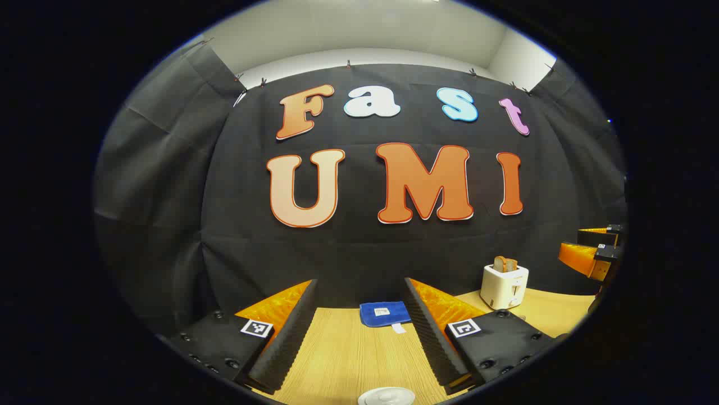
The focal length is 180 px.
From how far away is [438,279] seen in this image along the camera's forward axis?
0.52 metres

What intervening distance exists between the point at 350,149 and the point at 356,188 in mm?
154

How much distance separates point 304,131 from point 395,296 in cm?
75.4

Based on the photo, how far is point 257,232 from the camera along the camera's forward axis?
57.6 centimetres

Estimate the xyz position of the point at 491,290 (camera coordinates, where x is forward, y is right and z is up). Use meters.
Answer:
(0.396, 0.427, -0.308)

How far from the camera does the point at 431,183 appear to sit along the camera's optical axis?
20.72 inches

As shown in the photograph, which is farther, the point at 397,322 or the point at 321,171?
the point at 321,171

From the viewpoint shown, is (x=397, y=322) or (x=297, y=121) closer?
(x=397, y=322)

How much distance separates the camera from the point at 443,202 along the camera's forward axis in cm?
51.9

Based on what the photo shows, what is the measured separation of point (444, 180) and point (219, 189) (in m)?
0.82

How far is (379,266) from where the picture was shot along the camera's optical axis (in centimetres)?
54.8

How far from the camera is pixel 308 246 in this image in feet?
1.88

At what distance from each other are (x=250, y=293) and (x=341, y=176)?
2.096 feet

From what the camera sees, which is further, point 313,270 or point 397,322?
point 313,270

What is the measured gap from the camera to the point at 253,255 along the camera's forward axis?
1.854ft

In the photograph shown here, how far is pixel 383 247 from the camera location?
1.798 ft

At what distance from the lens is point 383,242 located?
0.55m

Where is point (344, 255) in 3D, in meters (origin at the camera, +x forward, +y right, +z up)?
(0.561, -0.047, -0.183)

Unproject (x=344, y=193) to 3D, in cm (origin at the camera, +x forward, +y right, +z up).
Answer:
(57.0, -4.5, 4.3)

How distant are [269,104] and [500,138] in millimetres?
1014

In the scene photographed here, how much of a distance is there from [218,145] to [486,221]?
110.9 cm
